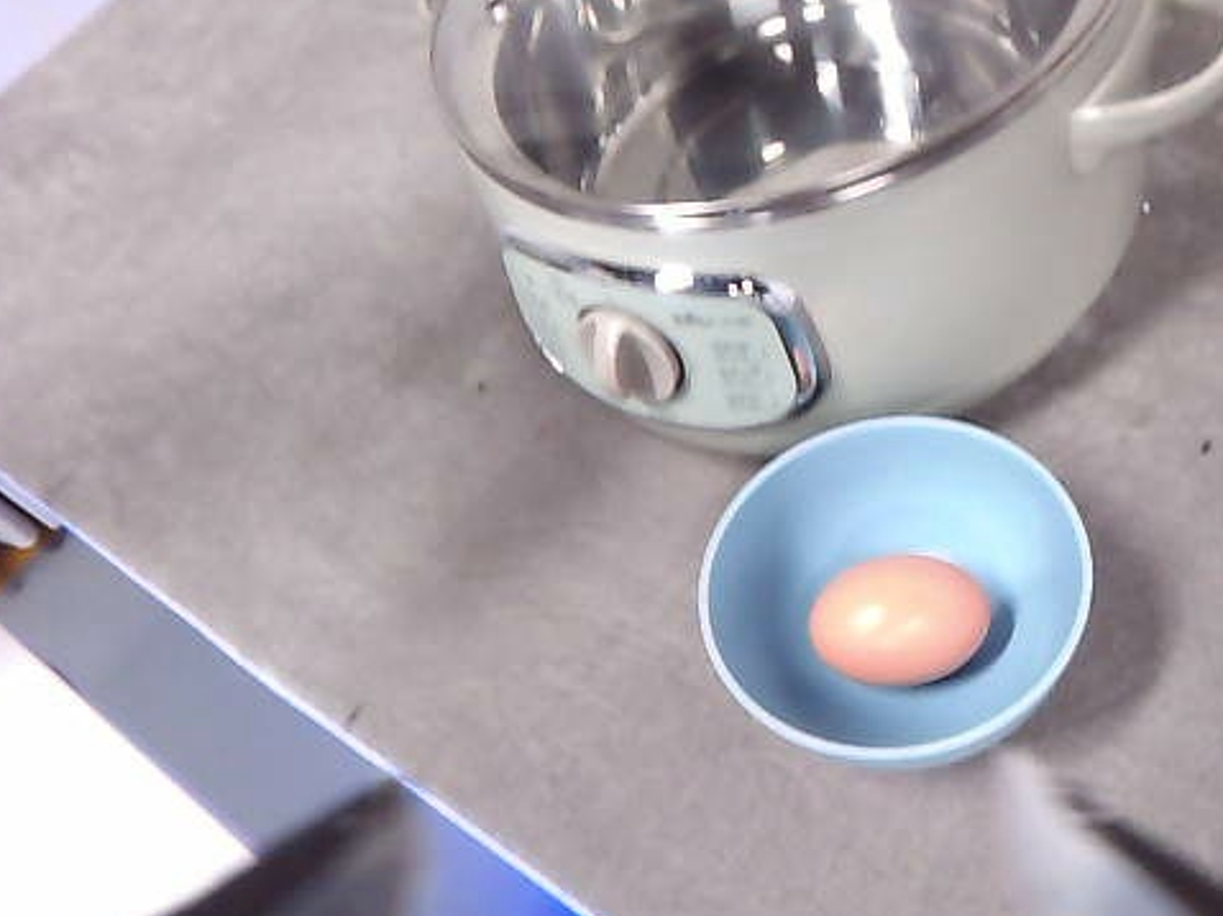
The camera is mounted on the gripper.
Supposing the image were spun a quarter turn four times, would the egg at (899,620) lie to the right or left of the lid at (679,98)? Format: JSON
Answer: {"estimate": "right"}
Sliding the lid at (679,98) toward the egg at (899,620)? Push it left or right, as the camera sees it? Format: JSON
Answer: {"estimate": "right"}
